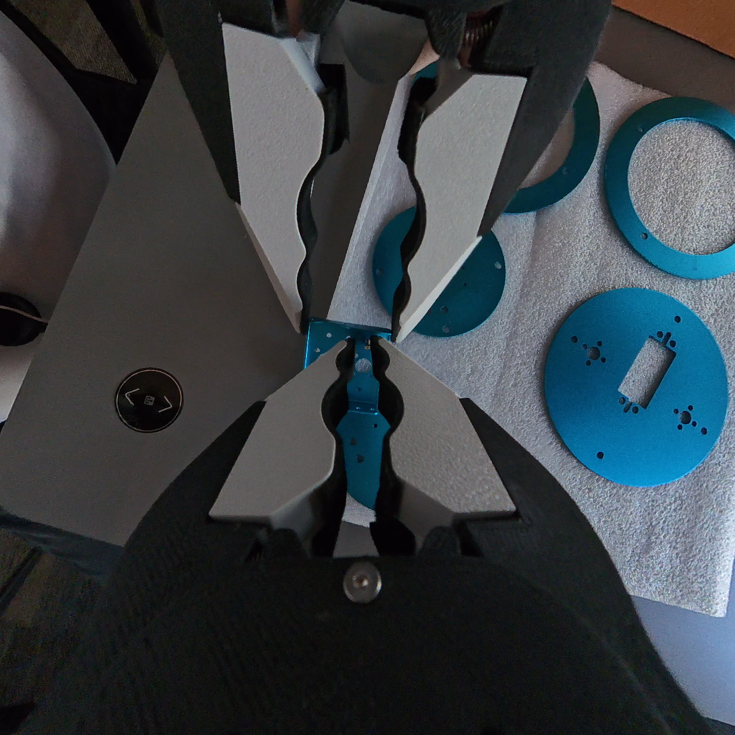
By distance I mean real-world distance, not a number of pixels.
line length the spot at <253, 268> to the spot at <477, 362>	14.0 cm
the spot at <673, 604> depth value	18.4 cm
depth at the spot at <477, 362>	18.1 cm
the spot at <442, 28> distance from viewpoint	6.7 cm
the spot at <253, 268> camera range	17.6 cm
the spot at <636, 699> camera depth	3.9 cm
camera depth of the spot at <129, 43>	39.9 cm
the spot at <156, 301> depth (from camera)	17.0 cm
